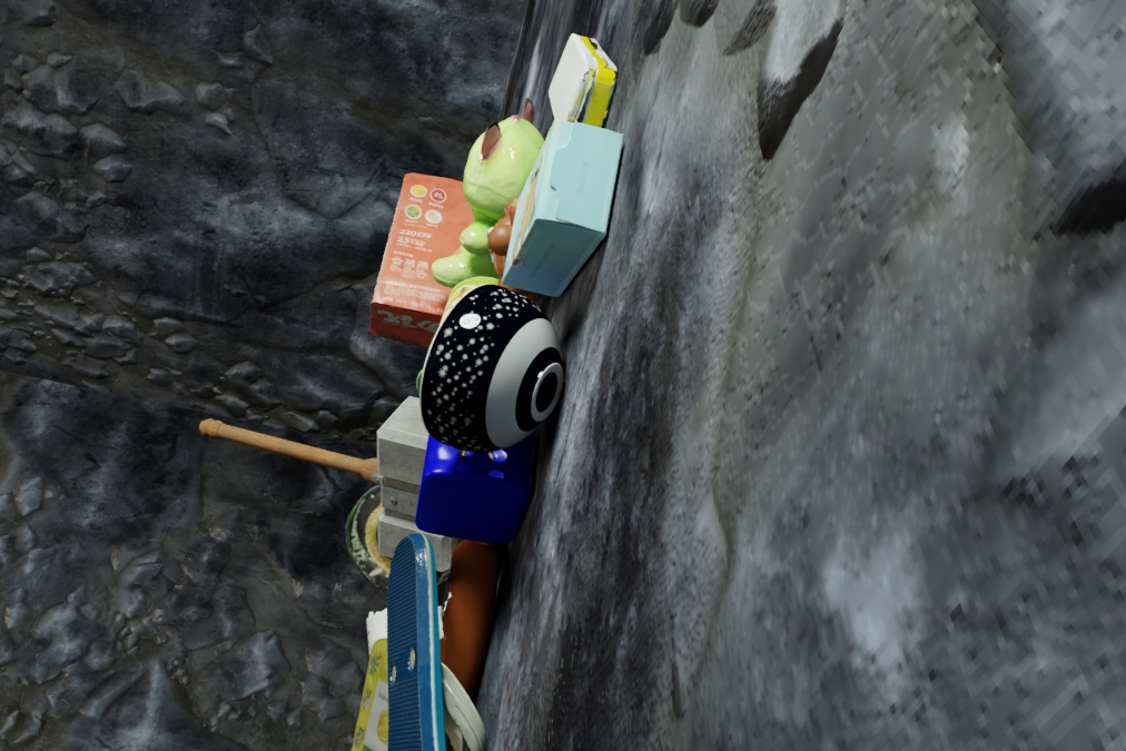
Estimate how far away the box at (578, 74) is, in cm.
87.7
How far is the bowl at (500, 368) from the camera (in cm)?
71.7
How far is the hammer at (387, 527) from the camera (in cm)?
110.2
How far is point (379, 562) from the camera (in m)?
1.151
